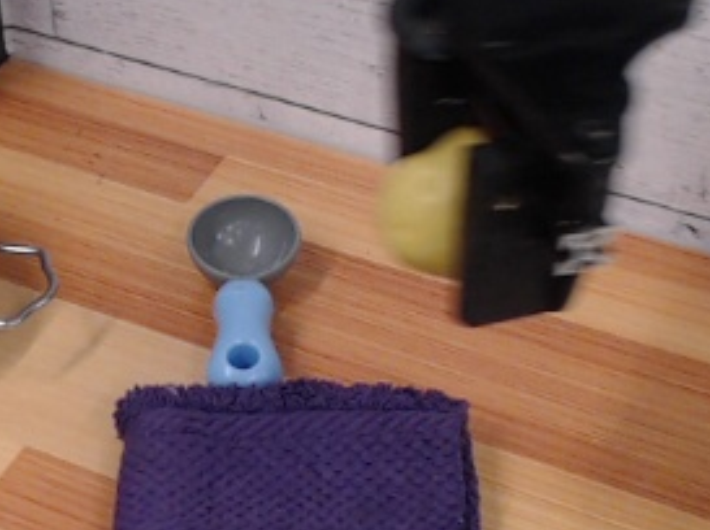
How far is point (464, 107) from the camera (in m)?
0.376
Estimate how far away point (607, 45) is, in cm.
32.0
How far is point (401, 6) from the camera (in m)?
0.363
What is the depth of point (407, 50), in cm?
36.4
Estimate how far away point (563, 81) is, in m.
0.312
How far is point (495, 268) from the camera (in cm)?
33.9
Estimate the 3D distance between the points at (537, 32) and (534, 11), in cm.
0.5
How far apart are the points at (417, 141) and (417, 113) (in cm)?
0.8
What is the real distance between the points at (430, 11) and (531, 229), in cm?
6.2
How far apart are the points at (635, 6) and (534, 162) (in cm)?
3.9
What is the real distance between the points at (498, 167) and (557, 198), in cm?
1.4
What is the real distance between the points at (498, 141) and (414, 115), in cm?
5.4
